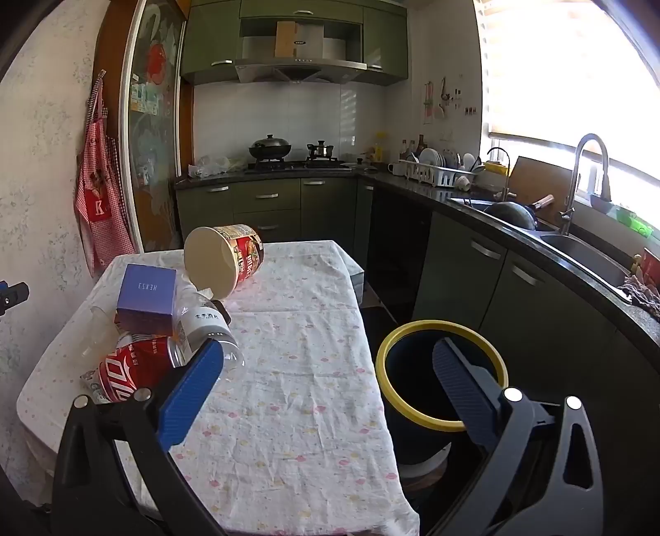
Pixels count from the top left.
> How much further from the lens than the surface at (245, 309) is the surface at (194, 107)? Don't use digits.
One hundred nineteen centimetres
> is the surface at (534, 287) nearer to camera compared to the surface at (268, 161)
Yes
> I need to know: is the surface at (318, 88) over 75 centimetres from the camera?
Yes
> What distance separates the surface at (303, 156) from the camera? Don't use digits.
Two hundred three centimetres
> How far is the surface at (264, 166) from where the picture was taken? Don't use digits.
One hundred seventy-four centimetres
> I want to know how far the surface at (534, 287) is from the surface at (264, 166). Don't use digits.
One hundred eighty centimetres
